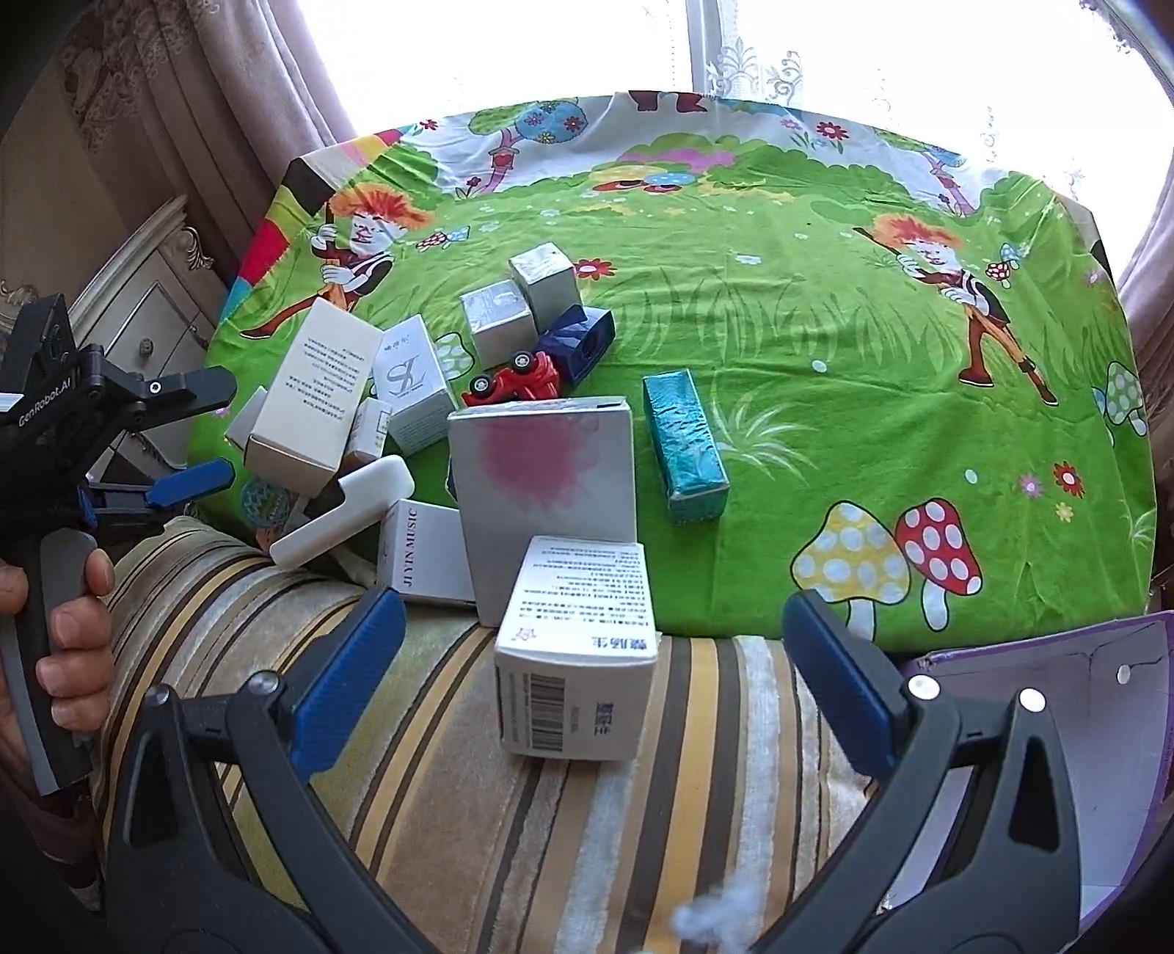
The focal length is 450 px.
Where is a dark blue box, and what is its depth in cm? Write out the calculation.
Pixel: (580, 336)
Opposite edges: (558, 318), (598, 360)
Size in the image = sqrt((598 - 558)^2 + (360 - 318)^2) = 58 px
Real size ≈ 3.6 cm
Distance from the camera = focal length * real size / size in the image = 450 * 3.6 / 58 = 27.9 cm
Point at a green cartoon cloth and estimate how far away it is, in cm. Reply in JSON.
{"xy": [899, 329], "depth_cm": 26.7}
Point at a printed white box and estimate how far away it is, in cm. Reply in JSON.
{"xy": [409, 379], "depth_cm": 24.3}
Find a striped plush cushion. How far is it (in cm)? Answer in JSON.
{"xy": [596, 833], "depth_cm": 9.1}
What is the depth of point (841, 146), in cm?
42.1
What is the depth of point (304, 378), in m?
0.20
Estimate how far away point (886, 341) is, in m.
0.26
